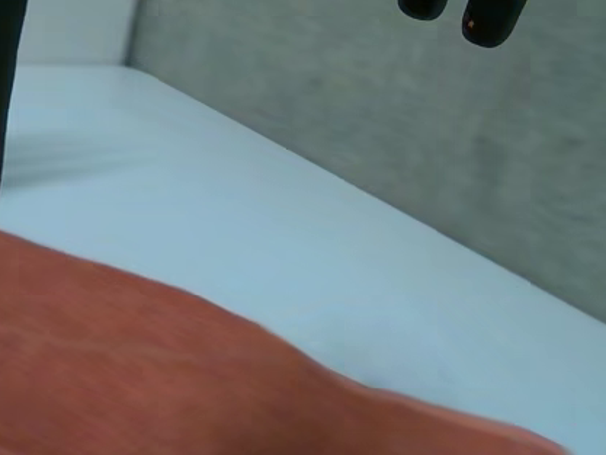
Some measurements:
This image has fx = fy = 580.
Guess how far point (71,351) is from the lens. Answer in cm. Format: JSON
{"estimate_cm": 31.7}
Depth reading at point (407,172), in cm? Format: JSON
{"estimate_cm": 70.4}
What's the depth to point (433,105), in cm? Format: JSON
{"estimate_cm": 66.9}
